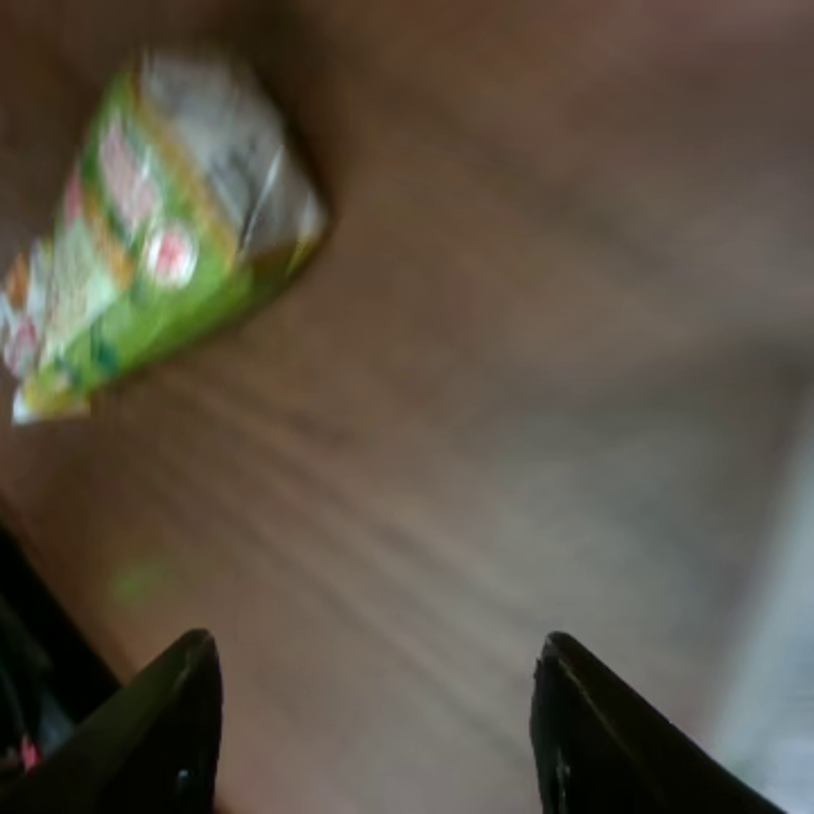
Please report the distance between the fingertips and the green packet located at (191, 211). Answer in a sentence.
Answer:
The separation between the fingertips and the green packet located at (191, 211) measures 11.6 centimeters.
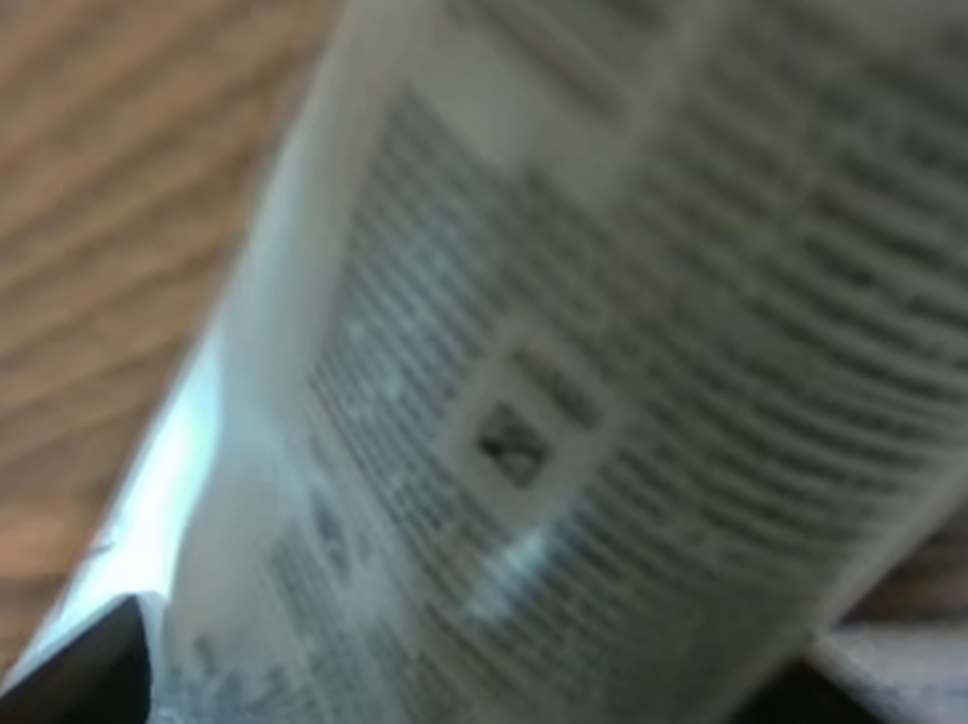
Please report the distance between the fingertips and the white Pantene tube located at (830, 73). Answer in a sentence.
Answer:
The separation between the fingertips and the white Pantene tube located at (830, 73) measures 6.6 centimeters.
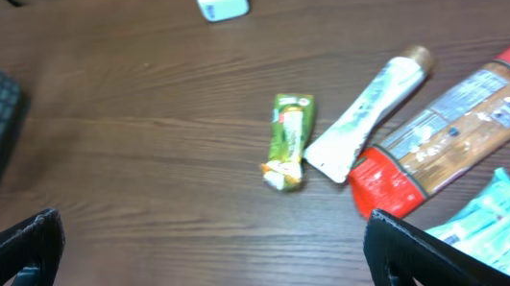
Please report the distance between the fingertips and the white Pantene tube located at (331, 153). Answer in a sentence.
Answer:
The separation between the fingertips and the white Pantene tube located at (331, 153) measures 35.2 centimeters.
